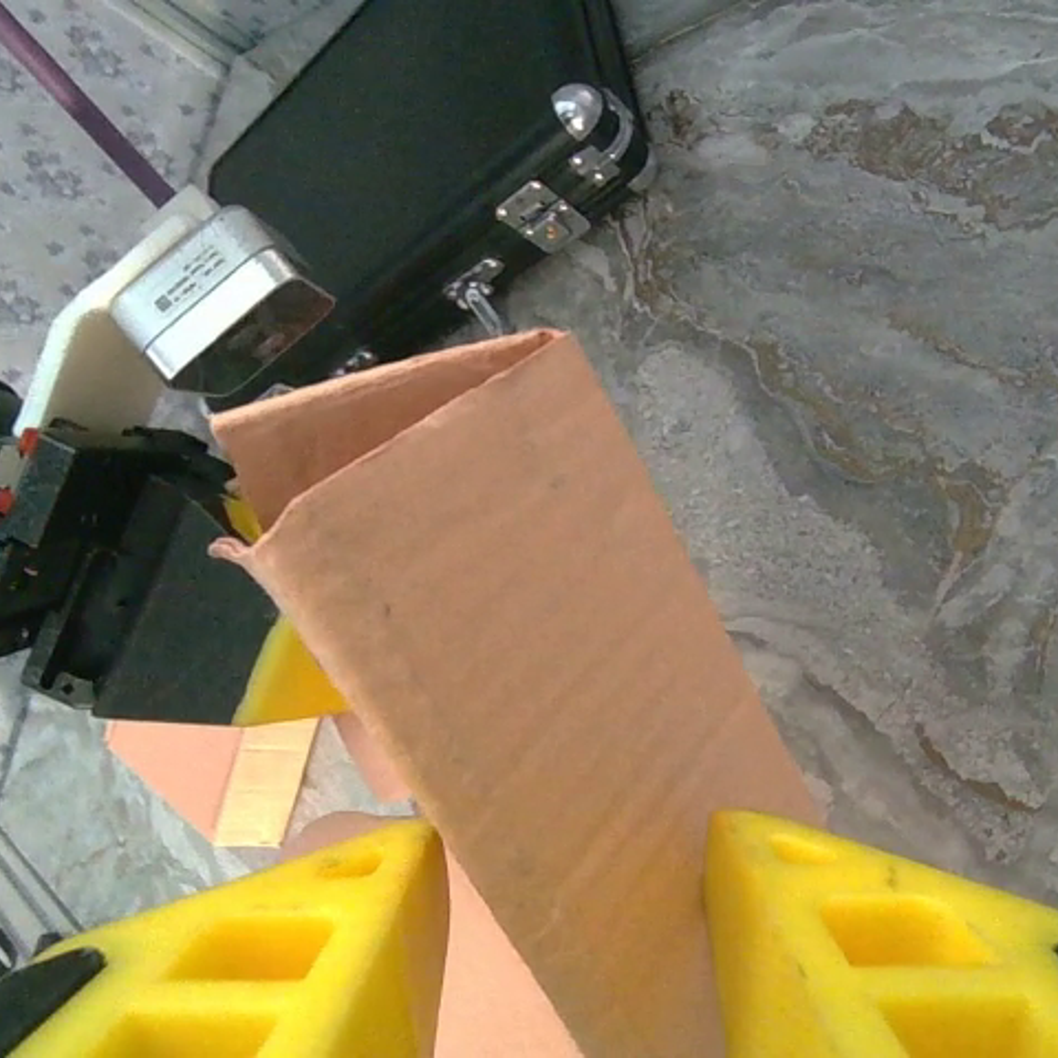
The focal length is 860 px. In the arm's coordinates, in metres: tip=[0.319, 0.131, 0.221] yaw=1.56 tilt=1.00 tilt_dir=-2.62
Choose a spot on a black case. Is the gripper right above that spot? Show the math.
Black case: at (457, 137)
Spot straight below the gripper: (579, 855)
Error right in the image ~ -0.164 m
Error up in the image ~ 0.313 m
Image right, in the arm's axes = (cos(yaw), sin(yaw)) = (cos(1.56), sin(1.56)) = (0.011, 1.000)
Image up, in the arm's axes = (-sin(yaw), cos(yaw)) = (-1.000, 0.011)
Move = error right * image right + error up * image up = -0.164 * (0.011, 1.000) + 0.313 * (-1.000, 0.011) = (-0.315, -0.161) m
New position = tip + move = (0.319, 0.131) + (-0.315, -0.161) = (0.004, -0.030) m
Length of the move = sqrt((-0.315)**2 + (-0.161)**2) = 0.354 m
Lined up (within 0.02 m)? 0.354 >= 0.02, so no
